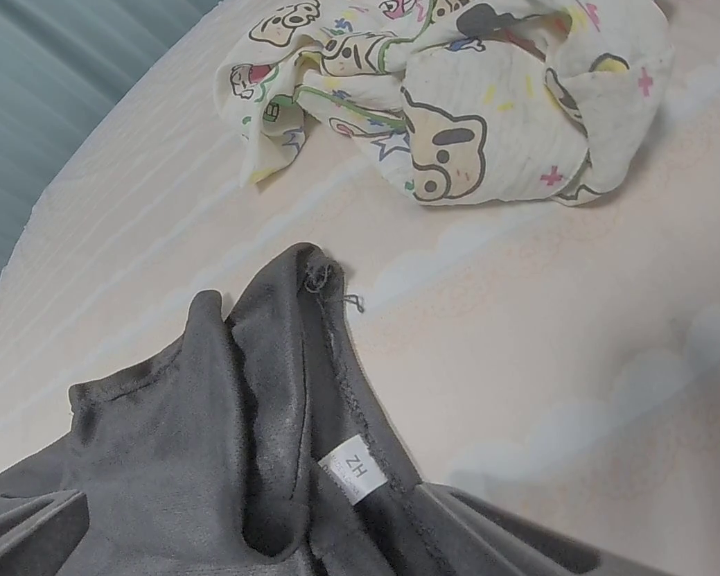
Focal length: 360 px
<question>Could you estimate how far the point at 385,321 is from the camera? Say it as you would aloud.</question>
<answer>Fifteen centimetres</answer>
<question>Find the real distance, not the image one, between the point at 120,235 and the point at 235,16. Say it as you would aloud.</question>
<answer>Fifty-three centimetres</answer>
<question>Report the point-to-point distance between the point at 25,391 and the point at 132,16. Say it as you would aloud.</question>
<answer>One hundred forty centimetres</answer>
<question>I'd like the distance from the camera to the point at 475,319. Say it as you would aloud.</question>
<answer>Thirteen centimetres</answer>
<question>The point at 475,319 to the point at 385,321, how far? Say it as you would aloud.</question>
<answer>Three centimetres</answer>
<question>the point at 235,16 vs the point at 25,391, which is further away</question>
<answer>The point at 235,16</answer>
